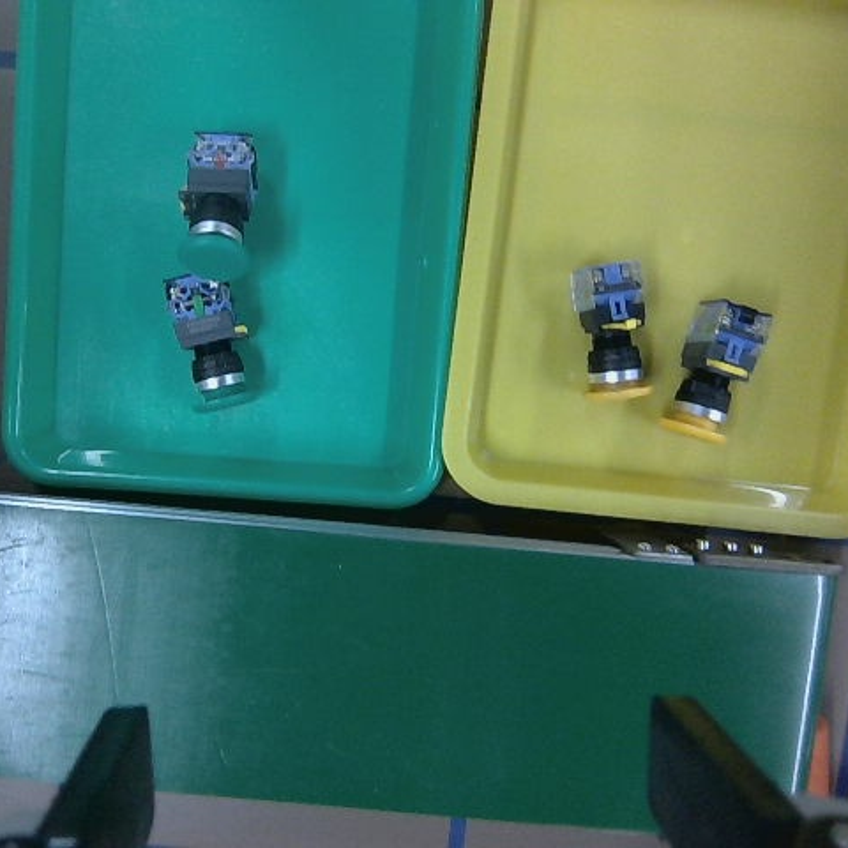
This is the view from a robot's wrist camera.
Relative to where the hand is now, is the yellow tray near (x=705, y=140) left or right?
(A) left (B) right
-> B
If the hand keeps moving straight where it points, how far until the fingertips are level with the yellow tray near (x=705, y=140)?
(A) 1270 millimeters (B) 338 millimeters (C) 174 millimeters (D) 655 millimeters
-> B
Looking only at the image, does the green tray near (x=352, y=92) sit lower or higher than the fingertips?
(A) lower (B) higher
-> B
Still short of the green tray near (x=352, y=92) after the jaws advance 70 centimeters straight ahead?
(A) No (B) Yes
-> A
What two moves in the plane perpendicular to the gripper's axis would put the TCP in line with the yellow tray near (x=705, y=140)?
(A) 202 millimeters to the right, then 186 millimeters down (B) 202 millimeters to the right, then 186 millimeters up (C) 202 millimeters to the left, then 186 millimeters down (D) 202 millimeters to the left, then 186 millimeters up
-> B
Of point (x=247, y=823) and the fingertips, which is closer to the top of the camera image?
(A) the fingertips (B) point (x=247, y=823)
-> A
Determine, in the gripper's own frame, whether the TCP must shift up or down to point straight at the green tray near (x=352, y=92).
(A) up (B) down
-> A
